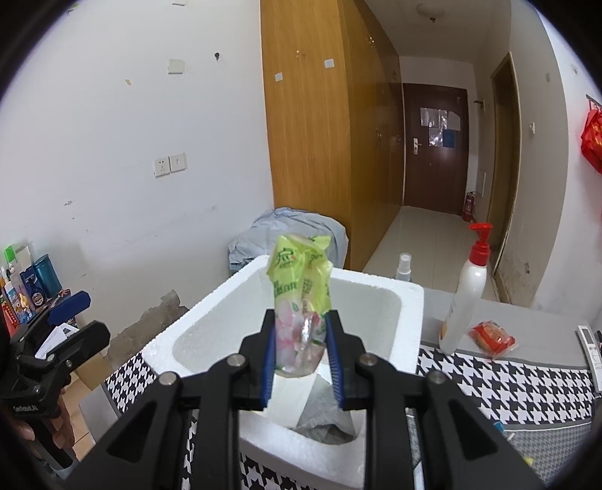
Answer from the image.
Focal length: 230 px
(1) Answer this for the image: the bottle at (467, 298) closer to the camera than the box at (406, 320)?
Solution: no
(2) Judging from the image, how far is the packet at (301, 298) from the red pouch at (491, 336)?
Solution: 0.365 meters
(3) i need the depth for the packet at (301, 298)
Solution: 0.108 meters
